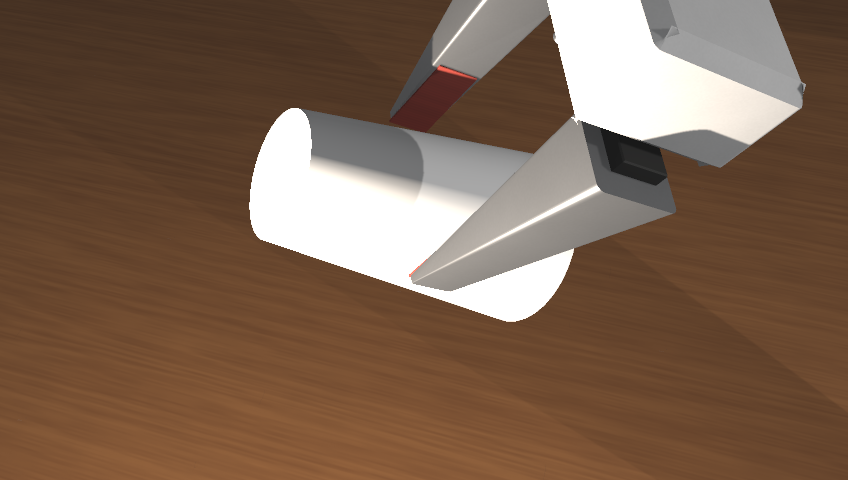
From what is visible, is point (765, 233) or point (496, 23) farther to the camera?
point (765, 233)

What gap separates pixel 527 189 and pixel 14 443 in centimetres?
61.1

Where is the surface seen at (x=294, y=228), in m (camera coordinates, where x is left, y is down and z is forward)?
(0.046, -0.004, 0.375)

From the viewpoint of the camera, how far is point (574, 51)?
299 mm

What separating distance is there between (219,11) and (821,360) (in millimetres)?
840

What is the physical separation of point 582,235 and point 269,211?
12.1cm

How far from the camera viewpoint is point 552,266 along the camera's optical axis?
16.35 inches

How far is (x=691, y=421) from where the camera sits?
0.81 m

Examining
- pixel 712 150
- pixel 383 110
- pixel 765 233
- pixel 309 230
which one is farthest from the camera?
pixel 383 110

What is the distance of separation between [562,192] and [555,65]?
0.92m

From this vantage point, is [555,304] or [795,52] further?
[795,52]

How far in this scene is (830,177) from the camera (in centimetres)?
103.5

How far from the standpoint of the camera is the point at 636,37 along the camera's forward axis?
27.7cm

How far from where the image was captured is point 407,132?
0.40 m

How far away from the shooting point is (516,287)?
0.42 metres

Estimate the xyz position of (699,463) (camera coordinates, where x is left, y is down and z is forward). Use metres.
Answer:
(-0.203, 0.165, 0.776)

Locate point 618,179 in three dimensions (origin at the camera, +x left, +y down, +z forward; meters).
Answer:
(-0.057, -0.018, 0.307)

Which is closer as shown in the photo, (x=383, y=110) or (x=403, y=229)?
(x=403, y=229)

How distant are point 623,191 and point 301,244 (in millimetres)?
130

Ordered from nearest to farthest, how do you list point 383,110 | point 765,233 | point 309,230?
point 309,230 < point 765,233 < point 383,110

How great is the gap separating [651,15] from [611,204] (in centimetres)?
5.9

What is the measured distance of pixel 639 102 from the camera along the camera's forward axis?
289mm

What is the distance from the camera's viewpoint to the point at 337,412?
82.1cm
